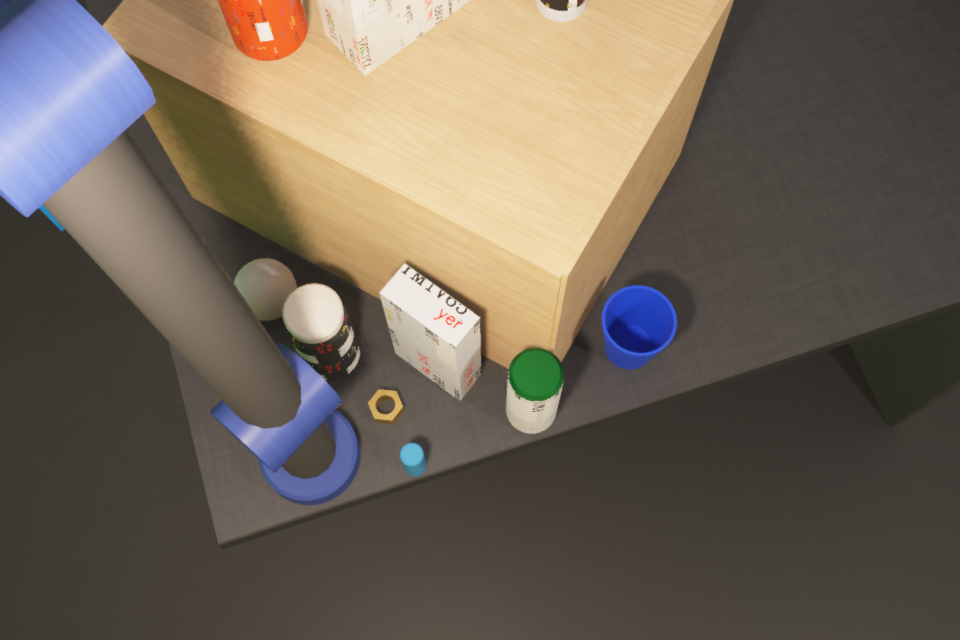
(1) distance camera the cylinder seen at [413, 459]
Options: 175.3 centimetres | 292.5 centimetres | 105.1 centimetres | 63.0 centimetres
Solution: 105.1 centimetres
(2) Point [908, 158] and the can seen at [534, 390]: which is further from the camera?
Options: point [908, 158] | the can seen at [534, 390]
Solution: point [908, 158]
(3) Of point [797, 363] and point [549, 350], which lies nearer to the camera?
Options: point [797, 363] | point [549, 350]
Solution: point [549, 350]
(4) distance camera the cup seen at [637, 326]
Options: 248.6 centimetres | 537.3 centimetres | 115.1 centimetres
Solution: 115.1 centimetres
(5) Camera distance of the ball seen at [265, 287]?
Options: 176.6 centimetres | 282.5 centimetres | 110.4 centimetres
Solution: 110.4 centimetres
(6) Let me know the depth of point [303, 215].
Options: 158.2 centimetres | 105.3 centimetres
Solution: 105.3 centimetres
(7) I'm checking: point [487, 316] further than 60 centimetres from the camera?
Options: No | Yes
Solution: Yes
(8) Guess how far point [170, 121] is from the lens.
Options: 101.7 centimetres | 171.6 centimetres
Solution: 101.7 centimetres
